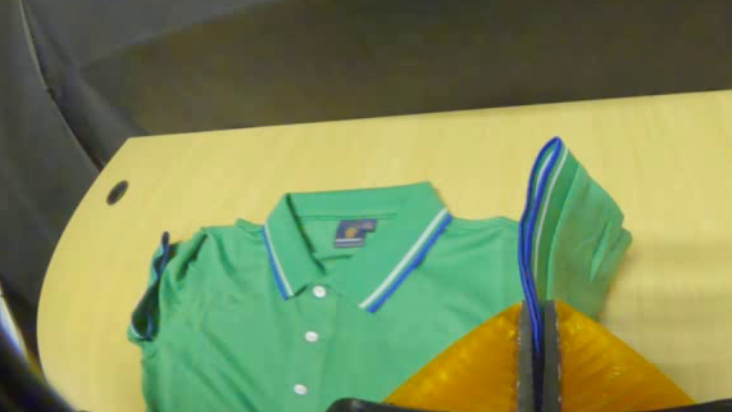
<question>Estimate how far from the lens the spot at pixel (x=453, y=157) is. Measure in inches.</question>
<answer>14.2 in</answer>
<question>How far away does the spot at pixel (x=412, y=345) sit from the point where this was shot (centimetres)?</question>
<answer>24.8 cm</answer>
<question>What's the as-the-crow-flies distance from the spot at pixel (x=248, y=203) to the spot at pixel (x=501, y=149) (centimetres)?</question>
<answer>27.0 cm</answer>
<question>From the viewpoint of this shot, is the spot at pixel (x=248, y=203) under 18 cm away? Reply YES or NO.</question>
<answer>NO</answer>
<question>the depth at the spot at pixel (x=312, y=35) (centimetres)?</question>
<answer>35.2 cm</answer>
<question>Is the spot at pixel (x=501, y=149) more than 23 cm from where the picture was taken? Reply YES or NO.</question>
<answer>YES</answer>
